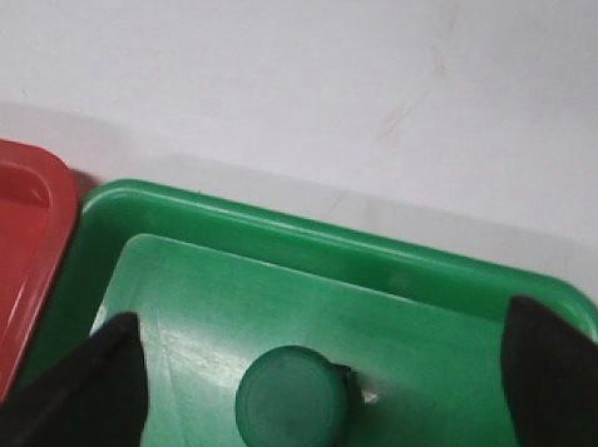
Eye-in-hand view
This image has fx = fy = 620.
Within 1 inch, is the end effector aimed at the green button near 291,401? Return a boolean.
False
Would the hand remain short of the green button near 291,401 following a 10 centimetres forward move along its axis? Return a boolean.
False
